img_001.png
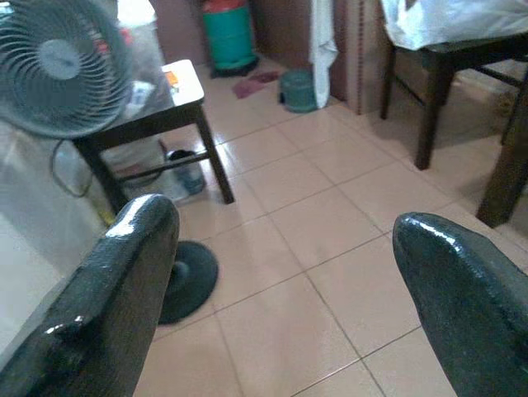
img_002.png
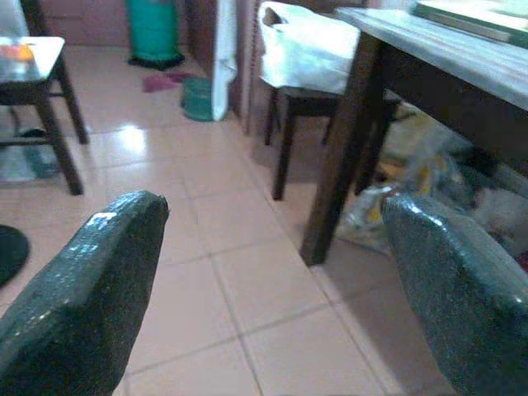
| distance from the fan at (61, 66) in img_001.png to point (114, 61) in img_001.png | 8.8 cm. |
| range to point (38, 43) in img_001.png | 52.4 cm. |
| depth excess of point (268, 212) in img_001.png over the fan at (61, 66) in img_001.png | 62.4 cm. |
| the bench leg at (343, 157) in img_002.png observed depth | 77.1 cm. |
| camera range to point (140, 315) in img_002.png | 8.4 cm. |
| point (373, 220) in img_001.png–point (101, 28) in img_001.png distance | 86.3 cm. |
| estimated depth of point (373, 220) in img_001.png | 105.9 cm. |
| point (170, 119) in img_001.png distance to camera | 95.5 cm. |
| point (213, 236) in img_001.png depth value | 111.3 cm. |
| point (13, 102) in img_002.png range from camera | 91.4 cm. |
